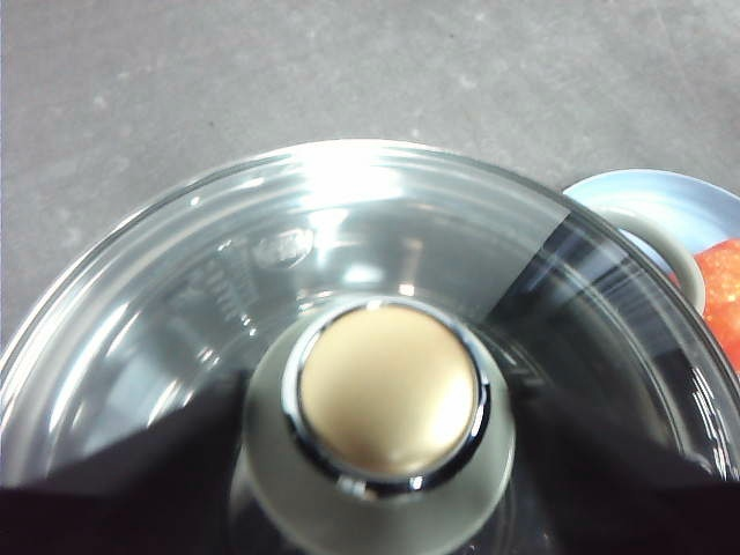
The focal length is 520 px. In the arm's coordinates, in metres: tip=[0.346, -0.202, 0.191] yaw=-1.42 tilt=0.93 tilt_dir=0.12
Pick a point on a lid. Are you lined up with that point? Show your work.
Lid: pixel (294, 234)
Spot straight below the gripper: (378, 384)
Gap right in the image ≈ -0.034 m
Gap up in the image ≈ 0.089 m
Image right, in the arm's axes = (cos(yaw), sin(yaw)) = (cos(-1.42), sin(-1.42)) = (0.150, -0.989)
Image up, in the arm's axes = (-sin(yaw), cos(yaw)) = (0.989, 0.150)
Move = gap right × image right + gap up × image up = -0.034 × (0.150, -0.989) + 0.089 × (0.989, 0.150) = (0.083, 0.047) m
Target = tip + move = (0.346, -0.202) + (0.083, 0.047) = (0.429, -0.155) m
Length of the move = √(0.083² + 0.047²) = 0.095 m
Lined up (within 0.02 m)? 0.095 ≥ 0.02, so no
